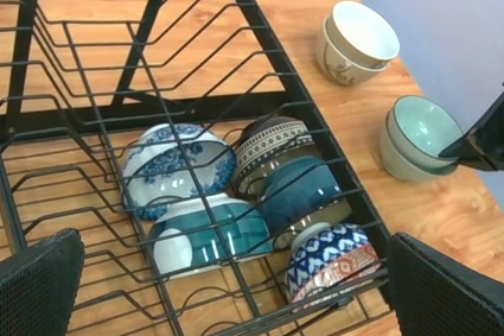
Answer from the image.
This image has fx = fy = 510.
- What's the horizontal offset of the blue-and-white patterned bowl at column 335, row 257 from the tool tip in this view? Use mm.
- Right 89 mm.
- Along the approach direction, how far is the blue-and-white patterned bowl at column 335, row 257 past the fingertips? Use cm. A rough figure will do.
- 17 cm.
